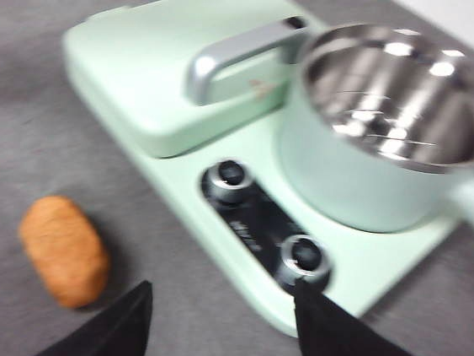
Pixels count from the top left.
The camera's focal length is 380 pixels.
the potato at (66, 252) less than 80 mm from the end effector fingertips no
